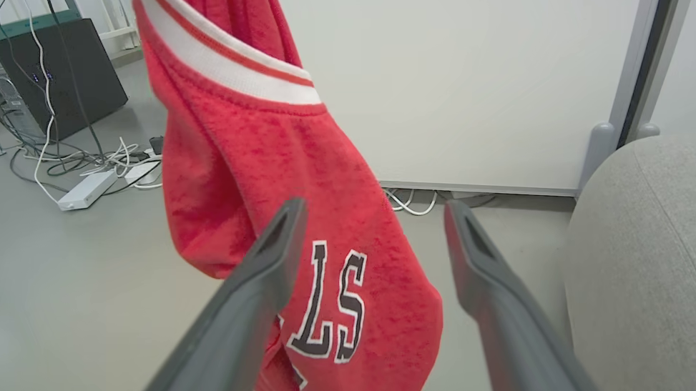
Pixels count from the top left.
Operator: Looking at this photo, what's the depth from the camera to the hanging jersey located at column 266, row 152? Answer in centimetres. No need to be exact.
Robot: 13 centimetres.
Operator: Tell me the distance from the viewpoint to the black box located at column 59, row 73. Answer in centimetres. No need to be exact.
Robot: 162 centimetres.
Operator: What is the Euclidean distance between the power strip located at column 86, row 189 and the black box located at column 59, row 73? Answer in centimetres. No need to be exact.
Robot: 82 centimetres.
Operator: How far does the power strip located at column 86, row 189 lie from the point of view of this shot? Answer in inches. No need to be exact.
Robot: 47 inches.
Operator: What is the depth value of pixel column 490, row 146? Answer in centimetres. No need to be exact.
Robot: 74 centimetres.
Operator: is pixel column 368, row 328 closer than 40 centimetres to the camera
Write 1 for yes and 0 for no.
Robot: 1
